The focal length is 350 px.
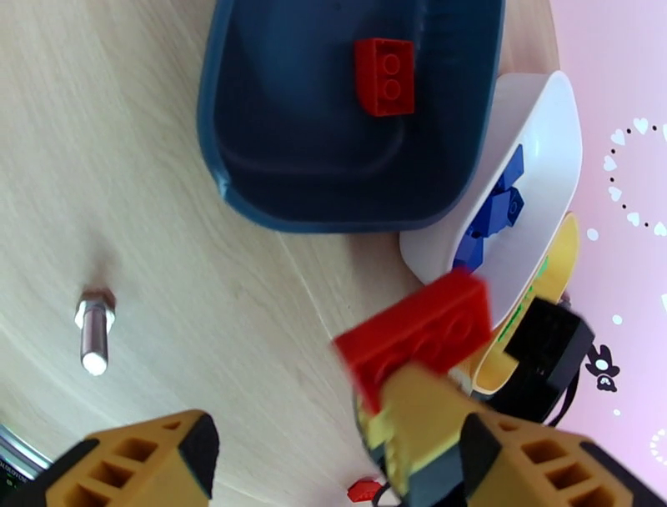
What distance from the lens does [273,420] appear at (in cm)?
28.8

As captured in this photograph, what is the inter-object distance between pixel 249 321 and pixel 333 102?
15.2 cm

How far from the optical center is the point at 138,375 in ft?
0.645

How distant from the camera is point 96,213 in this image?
0.148 meters

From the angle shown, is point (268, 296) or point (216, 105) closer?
point (216, 105)

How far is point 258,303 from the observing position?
231mm

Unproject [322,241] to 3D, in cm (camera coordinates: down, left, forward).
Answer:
(-1.3, 0.9, 23.8)

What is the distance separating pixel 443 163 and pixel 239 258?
5.49 inches

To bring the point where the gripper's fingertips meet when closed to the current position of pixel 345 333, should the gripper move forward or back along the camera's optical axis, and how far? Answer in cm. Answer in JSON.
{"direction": "forward", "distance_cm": 4.2}

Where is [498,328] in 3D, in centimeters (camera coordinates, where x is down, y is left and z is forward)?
(6.8, -16.5, 32.6)

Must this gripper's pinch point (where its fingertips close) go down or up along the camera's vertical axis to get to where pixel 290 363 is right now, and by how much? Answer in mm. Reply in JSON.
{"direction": "down", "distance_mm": 33}

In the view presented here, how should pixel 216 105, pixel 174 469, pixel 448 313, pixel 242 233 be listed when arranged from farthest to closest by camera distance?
pixel 242 233, pixel 216 105, pixel 448 313, pixel 174 469

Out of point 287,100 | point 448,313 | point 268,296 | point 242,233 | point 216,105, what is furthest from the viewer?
point 268,296

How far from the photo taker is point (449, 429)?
4.43 inches

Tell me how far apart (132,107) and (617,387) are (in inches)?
33.86

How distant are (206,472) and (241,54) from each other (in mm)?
184

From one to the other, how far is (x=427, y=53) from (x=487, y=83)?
5.5 cm

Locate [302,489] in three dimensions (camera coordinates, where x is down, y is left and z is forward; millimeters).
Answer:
(294, 44, 378)

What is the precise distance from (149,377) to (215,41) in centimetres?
20.5

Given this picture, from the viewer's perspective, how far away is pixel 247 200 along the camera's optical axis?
0.128 meters

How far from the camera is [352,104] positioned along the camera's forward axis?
20.4 cm

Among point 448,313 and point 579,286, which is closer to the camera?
point 448,313

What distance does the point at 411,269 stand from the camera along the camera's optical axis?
0.283 m

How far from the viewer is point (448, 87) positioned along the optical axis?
7.81 inches

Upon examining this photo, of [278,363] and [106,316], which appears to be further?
[278,363]

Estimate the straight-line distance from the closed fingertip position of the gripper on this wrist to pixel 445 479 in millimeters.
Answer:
65

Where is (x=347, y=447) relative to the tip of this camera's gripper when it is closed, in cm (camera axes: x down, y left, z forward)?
(18.0, -1.1, 29.5)
